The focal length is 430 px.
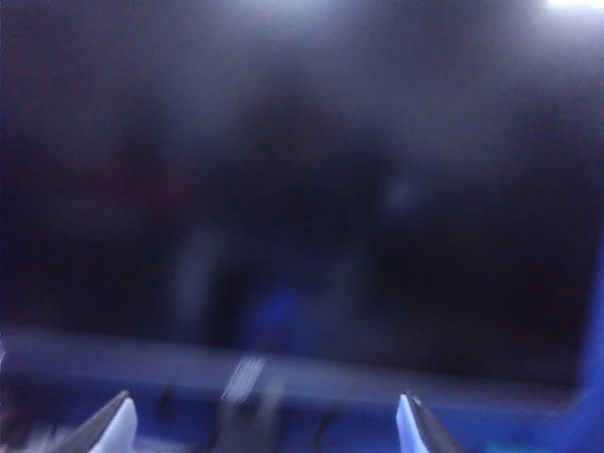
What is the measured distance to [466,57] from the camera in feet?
1.111

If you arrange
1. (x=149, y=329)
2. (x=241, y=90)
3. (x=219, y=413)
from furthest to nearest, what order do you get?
(x=219, y=413) > (x=149, y=329) > (x=241, y=90)

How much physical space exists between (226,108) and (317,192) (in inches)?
3.92

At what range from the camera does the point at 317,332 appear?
38.2cm

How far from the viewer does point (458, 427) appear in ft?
1.718

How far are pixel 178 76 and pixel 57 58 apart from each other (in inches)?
3.72

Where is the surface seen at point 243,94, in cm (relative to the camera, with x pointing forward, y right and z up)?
(34.0, -5.1, 10.3)

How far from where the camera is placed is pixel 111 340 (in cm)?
38.3

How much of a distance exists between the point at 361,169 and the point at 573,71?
18.4cm

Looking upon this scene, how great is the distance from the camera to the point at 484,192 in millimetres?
359

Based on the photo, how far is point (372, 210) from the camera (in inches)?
14.23

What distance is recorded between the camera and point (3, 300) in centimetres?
37.6

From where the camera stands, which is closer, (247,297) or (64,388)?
(247,297)

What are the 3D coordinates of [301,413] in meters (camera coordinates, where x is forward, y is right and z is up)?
(0.523, -0.007, -0.229)

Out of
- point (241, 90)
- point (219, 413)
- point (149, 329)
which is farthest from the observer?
point (219, 413)

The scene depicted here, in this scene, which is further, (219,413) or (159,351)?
(219,413)

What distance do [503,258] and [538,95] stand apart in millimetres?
135

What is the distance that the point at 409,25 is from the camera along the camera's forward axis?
333 mm

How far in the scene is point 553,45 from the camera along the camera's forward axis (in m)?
0.339

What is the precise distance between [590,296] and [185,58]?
15.49 inches

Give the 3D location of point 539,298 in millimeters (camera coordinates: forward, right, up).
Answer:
(376, 202, -64)

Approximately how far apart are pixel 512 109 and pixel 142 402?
52.6 cm

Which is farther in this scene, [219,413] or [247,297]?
[219,413]
